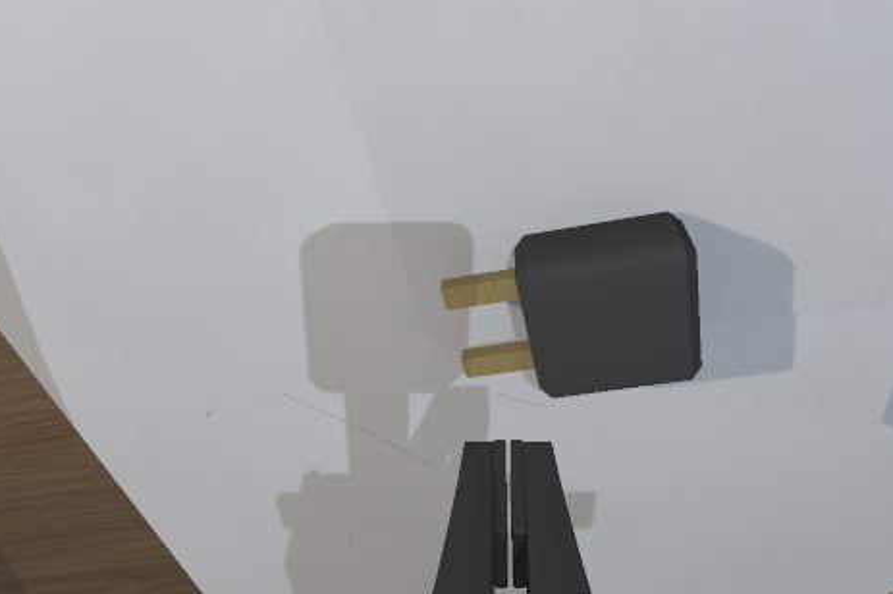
1. If the jaws kept going straight ahead, would they pass within 4cm of the charger? (Y/N)
Y.
2. how much do we translate the arm in the plane at right angles to the fingers to target the spot at (884, 494)
Use cm.
right 12.2, down 8.7
3. Would lining up on the spot at (284, 141) mean heading right? (Y/N)
N.
4. Forward distance along the tool axis, fingertips to the spot at (884, 494), in cm?
6.6
